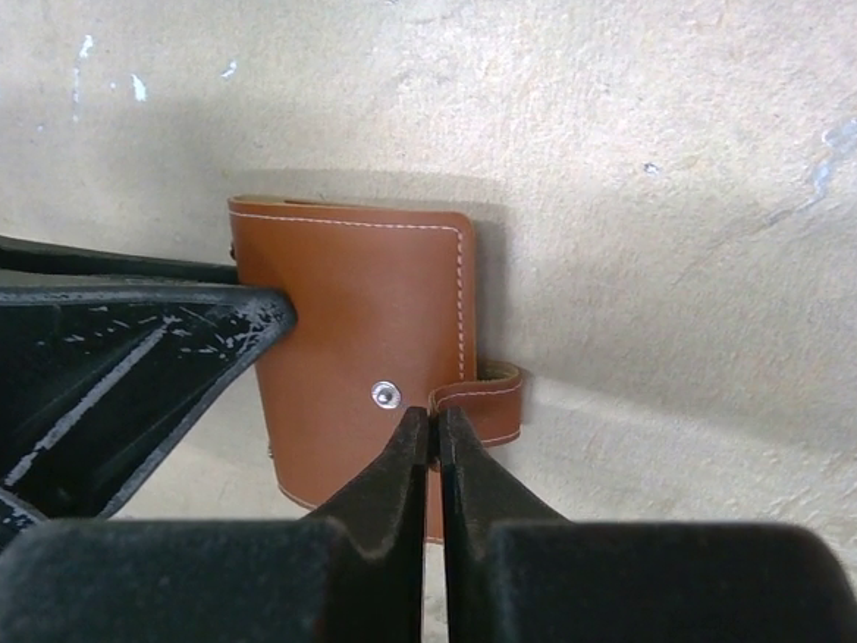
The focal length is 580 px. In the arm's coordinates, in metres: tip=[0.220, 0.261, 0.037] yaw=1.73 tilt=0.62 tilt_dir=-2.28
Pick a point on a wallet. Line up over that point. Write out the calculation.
Wallet: pixel (379, 279)
Going straight down, the gripper lands at: (471, 378)
Offset right in the picture ≈ -0.020 m
Offset up in the picture ≈ 0.032 m
Picture right, in the arm's axes = (cos(yaw), sin(yaw)) = (cos(1.73), sin(1.73)) = (-0.159, 0.987)
Picture up, in the arm's axes = (-sin(yaw), cos(yaw)) = (-0.987, -0.159)
Move = offset right · picture right + offset up · picture up = -0.020 · (-0.159, 0.987) + 0.032 · (-0.987, -0.159) = (-0.028, -0.025) m
Goal = tip + move = (0.220, 0.261) + (-0.028, -0.025) = (0.192, 0.236) m
Distance to move = √((-0.028)² + (-0.025)²) = 0.038 m
Lined up before moving (within 0.02 m)? 0.038 ≥ 0.02, so no
